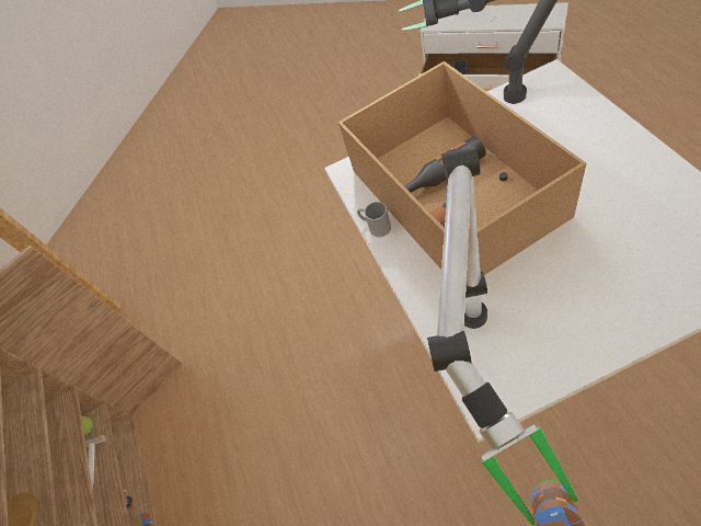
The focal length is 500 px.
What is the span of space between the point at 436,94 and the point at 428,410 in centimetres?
128.9

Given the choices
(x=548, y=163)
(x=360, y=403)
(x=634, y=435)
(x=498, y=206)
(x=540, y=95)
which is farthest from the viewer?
(x=360, y=403)

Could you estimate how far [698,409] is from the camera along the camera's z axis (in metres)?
1.925

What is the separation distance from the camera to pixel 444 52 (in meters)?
2.658

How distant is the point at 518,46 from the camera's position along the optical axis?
1570 mm

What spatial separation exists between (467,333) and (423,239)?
295 millimetres

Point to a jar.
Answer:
(553,505)

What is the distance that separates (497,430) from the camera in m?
0.744

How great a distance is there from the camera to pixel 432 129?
1.750 meters

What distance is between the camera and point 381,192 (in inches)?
60.93

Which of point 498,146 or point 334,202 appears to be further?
point 334,202

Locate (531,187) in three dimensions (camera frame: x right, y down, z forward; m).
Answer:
(0.551, -0.228, 1.519)

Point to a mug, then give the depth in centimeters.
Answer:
(378, 225), 149.8 centimeters

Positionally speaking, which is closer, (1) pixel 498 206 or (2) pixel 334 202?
(1) pixel 498 206

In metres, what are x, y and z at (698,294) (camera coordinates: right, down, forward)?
(0.859, 0.077, 1.234)

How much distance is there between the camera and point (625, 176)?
1.469 m

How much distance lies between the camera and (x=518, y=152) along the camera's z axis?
149.0cm

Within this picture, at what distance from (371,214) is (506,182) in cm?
43.0

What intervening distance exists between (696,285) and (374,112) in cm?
100.9
